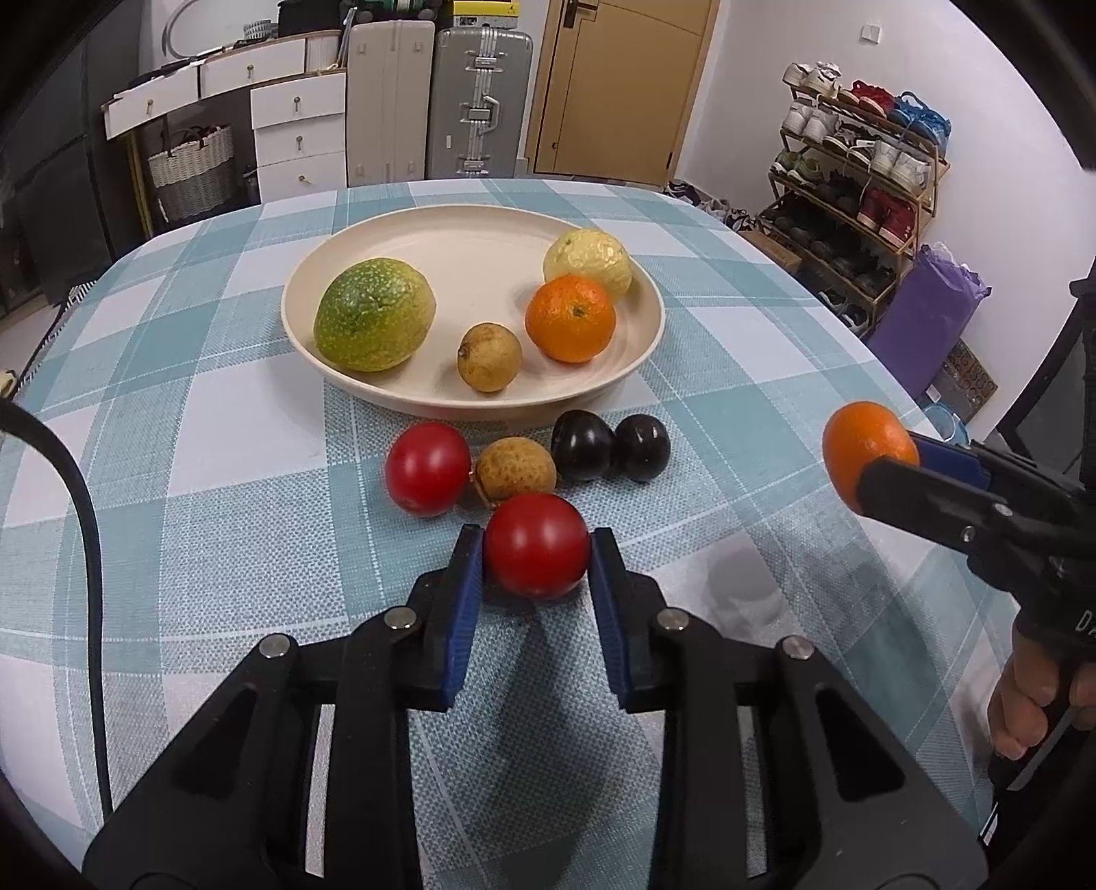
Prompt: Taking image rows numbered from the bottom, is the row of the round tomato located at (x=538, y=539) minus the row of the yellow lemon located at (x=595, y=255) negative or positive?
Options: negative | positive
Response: negative

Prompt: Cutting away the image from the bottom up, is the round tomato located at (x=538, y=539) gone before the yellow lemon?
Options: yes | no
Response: yes

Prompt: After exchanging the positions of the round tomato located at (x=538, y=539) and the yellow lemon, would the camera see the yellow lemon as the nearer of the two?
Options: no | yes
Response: yes

